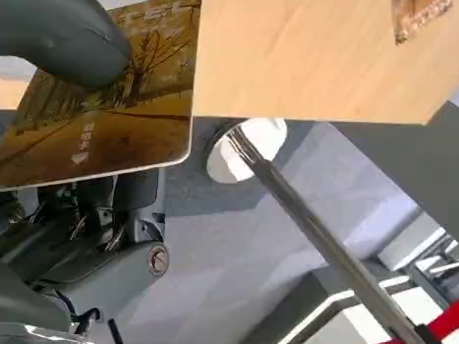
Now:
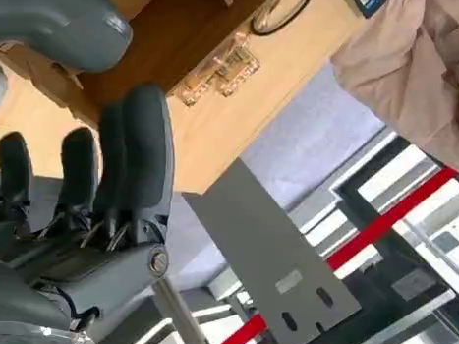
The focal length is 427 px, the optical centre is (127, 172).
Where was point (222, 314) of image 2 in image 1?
[403, 286]
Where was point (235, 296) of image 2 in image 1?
[414, 265]
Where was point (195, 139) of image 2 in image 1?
[424, 38]
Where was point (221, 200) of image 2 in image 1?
[412, 144]
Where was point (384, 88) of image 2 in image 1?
out of view
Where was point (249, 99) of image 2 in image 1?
out of view
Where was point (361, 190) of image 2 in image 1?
out of view
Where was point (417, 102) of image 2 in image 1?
out of view
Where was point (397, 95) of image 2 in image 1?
out of view
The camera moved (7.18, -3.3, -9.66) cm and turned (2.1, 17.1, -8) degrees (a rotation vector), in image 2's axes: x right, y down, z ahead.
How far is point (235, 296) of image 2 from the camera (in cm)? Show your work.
Same point in image 1: (414, 265)
Lens distortion: small
With the camera's turn undone = (414, 265) rotated by (-2.1, -17.1, 8) degrees = (244, 295)
Parallax in x = 244 - 235 = 9 px, too small to triangulate
Depth ≈ 377.8 cm
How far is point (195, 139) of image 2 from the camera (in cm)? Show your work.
Same point in image 1: (424, 38)
Lens distortion: too large to triangulate
Depth ≈ 54.8 cm
